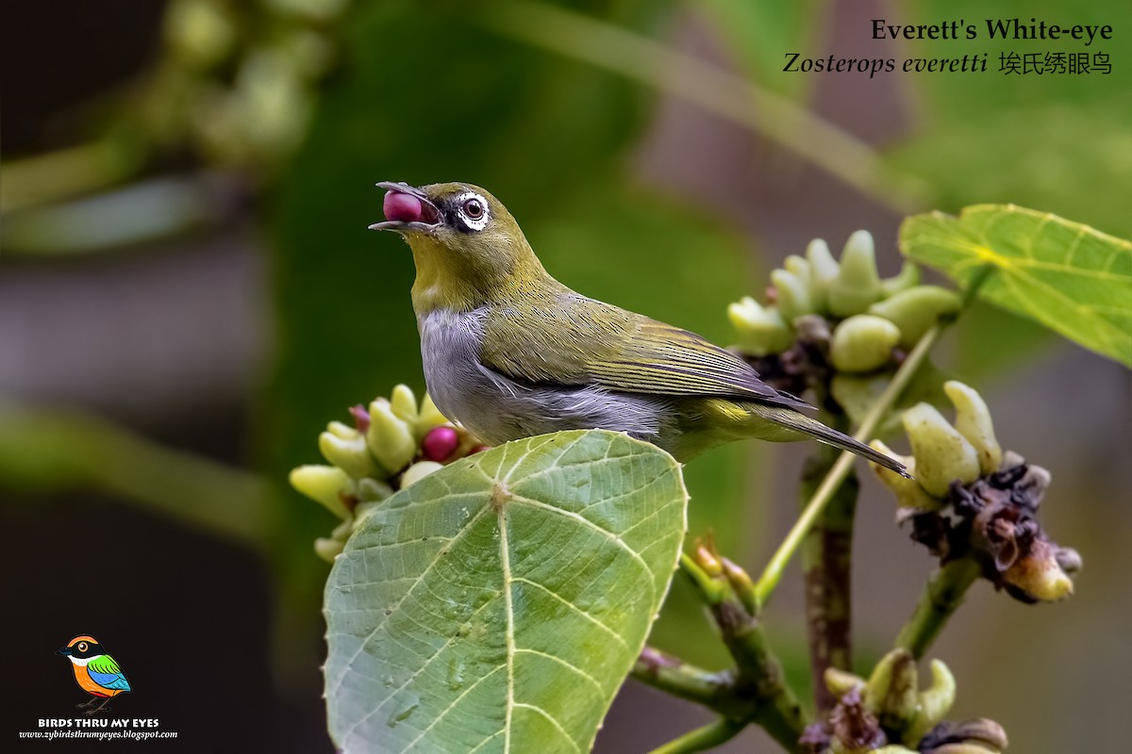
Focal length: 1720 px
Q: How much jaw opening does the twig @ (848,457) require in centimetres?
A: 0.2 cm
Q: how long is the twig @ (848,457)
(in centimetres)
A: 6.9 cm
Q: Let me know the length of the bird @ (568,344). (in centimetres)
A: 10.2 cm
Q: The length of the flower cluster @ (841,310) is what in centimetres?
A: 4.1 cm
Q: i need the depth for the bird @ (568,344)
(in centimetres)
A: 30.0 cm
